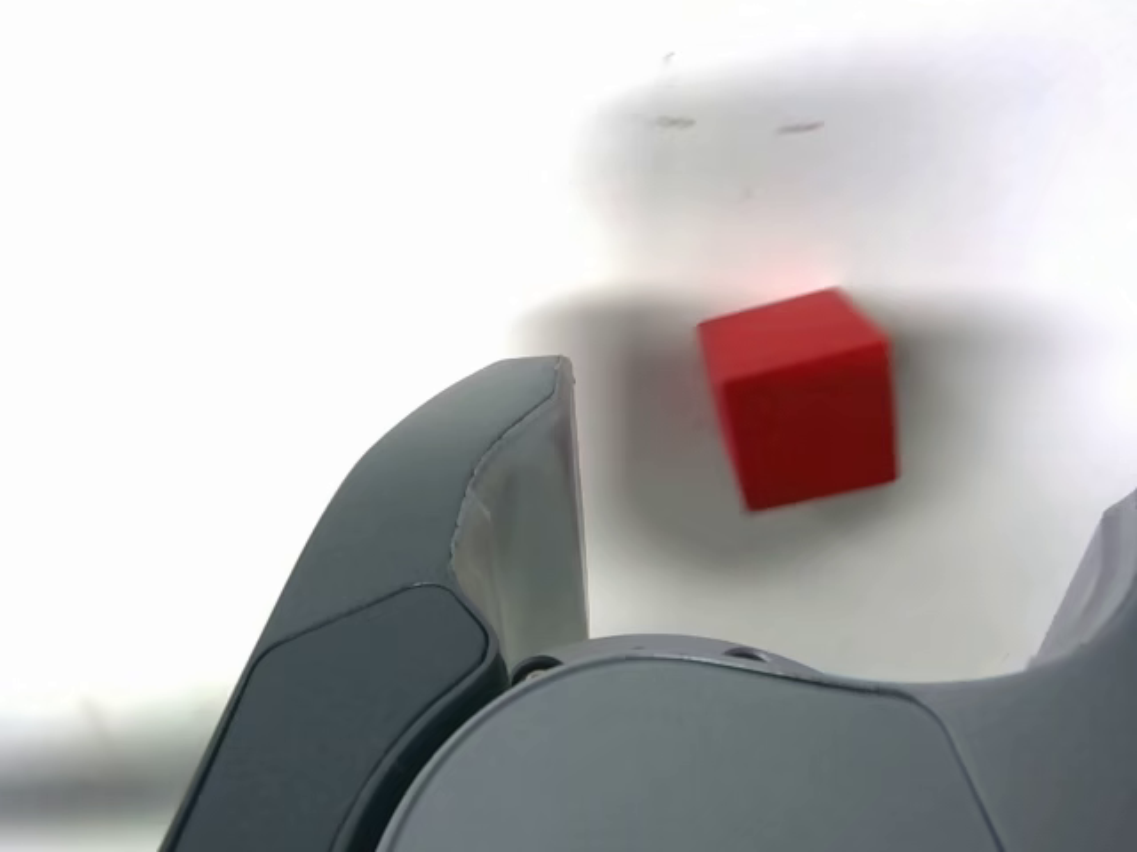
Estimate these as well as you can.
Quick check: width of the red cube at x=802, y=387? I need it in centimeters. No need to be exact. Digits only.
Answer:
4
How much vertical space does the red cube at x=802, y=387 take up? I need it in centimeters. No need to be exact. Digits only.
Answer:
4
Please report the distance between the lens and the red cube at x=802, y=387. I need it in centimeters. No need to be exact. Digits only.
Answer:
16
